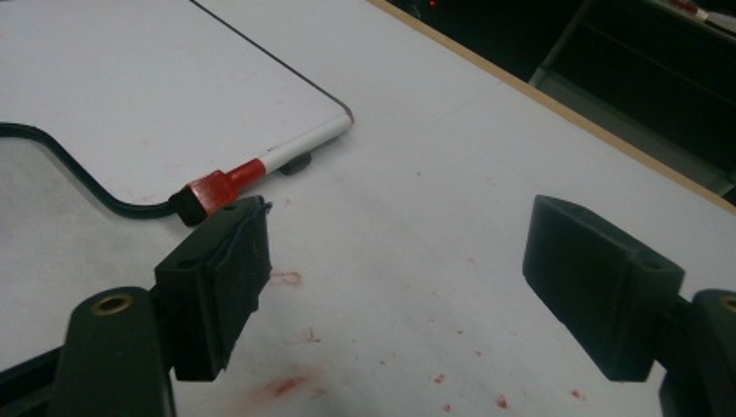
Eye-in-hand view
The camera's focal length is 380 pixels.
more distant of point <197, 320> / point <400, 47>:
Point <400, 47>.
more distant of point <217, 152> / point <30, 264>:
Point <217, 152>.
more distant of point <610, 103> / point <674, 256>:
Point <610, 103>.
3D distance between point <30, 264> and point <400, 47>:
0.350 metres.
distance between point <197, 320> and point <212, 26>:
0.294 metres.
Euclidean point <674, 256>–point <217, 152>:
0.321 metres.
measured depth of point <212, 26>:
0.294 metres.
